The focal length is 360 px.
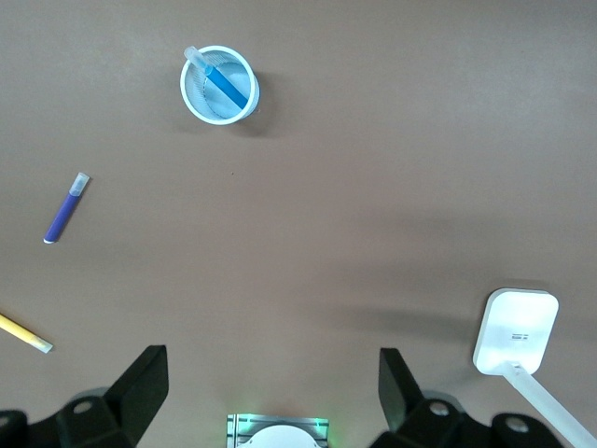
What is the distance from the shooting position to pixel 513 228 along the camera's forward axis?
1.942 ft

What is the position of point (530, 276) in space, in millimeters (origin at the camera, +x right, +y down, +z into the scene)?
(395, 88, 616)

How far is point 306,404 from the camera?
67.7 centimetres

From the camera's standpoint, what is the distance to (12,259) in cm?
58.9

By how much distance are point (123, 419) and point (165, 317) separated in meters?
0.549

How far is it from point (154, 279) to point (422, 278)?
0.452m

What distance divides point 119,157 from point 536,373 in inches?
32.38

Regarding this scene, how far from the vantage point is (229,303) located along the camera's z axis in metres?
0.618

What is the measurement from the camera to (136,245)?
58.7 cm

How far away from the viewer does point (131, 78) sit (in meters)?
0.520

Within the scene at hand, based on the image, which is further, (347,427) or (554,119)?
(347,427)

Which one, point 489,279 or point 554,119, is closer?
point 554,119

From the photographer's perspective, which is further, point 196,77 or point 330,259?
point 330,259

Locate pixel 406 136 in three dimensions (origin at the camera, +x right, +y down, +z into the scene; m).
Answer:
(0.161, -0.135, 0.549)

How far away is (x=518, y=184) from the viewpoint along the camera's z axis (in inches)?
22.53

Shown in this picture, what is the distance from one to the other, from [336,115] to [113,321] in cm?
51.1

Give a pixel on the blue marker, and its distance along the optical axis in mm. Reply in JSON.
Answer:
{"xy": [225, 85], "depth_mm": 454}

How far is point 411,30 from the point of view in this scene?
1.672ft
